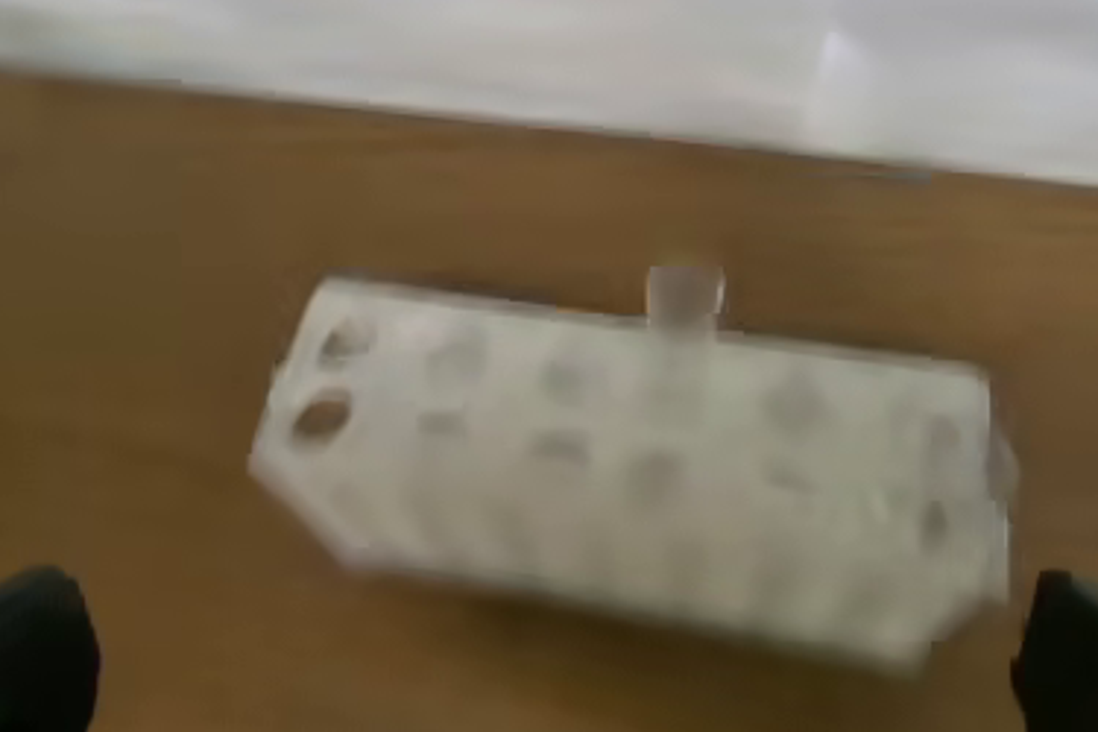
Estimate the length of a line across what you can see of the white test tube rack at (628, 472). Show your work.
Real size ≈ 18.6 cm
Edges: (276, 369), (1008, 512)
Apparent size = √((1008 − 276)² + (512 − 369)²) = 746 px
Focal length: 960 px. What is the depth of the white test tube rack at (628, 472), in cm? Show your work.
Distance from the camera = focal length × real size ÷ apparent size = 960 × 18.6 ÷ 746 = 23.9 cm
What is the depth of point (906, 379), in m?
0.237
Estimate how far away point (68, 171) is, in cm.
42.2
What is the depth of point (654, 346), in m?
0.249
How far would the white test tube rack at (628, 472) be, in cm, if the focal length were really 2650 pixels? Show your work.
Distance from the camera = focal length × real size ÷ apparent size = 2650 × 18.6 ÷ 746 = 66.1 cm
